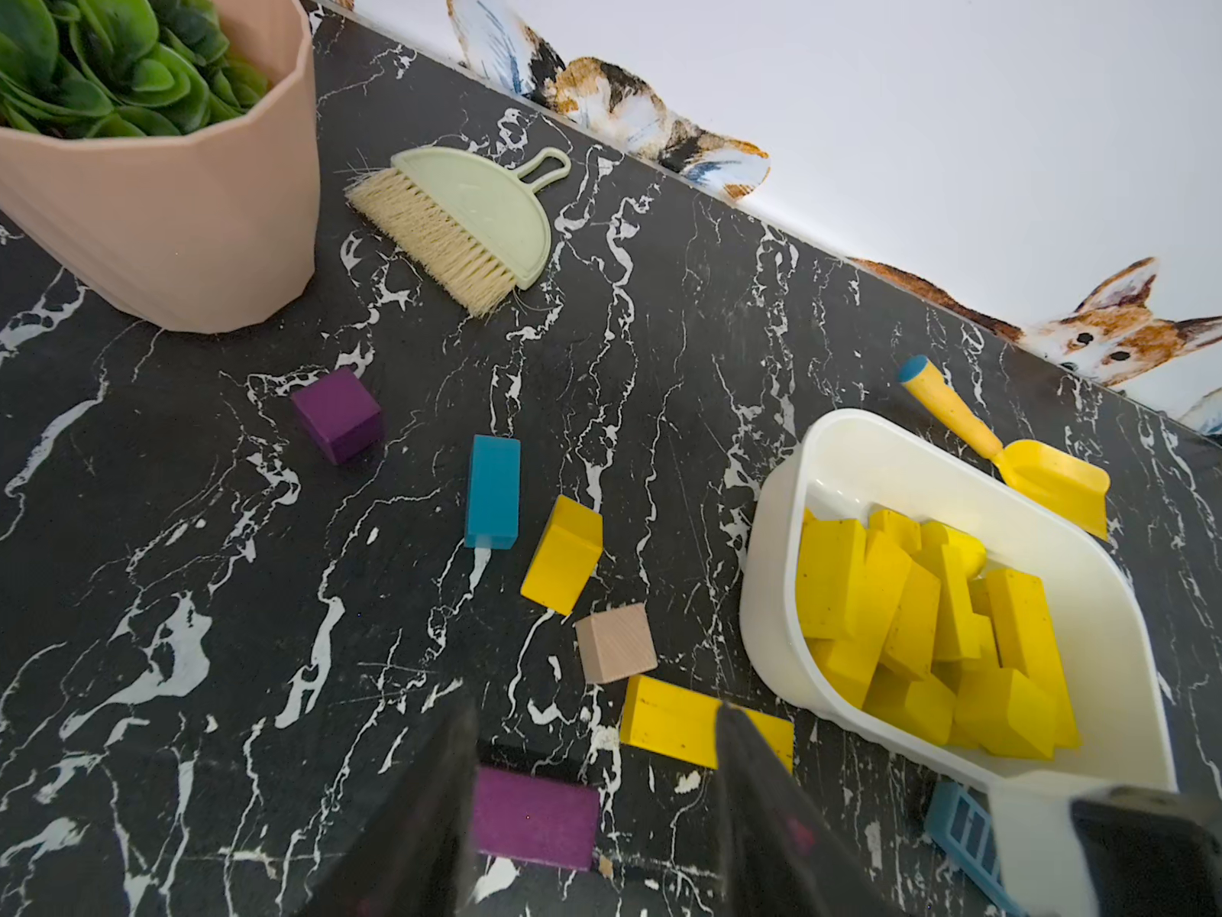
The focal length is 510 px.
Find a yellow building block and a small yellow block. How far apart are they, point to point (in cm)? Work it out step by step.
Yellow building block: at (571, 542), depth ~ 25.9 cm
Small yellow block: at (1004, 708), depth ~ 26.3 cm
Difference across the image ~ 23.7 cm
Depth difference = 26.3 - 25.9 = 0.4 cm
Straight-line distance = sqrt(difference across the image**2 + depth difference**2) = sqrt(23.7**2 + 0.4**2) = 23.7 cm
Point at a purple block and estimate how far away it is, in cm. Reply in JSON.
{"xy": [535, 819], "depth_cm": 21.9}
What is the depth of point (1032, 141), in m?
0.394
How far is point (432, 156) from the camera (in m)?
0.355
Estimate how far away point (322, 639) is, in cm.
23.4
